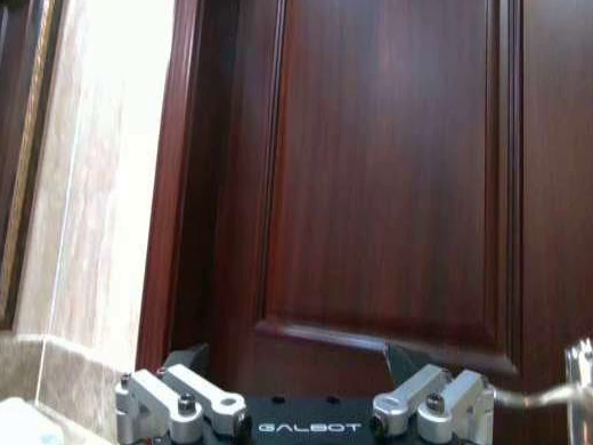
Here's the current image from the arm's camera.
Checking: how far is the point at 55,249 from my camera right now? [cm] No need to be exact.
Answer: 90 cm
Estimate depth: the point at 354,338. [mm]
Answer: 582 mm
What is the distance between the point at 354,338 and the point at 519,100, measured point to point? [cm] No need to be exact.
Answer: 34 cm
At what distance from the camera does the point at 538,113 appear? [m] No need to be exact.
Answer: 0.50 m
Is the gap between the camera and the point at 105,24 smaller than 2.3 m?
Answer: yes
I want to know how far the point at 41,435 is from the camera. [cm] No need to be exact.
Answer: 57 cm
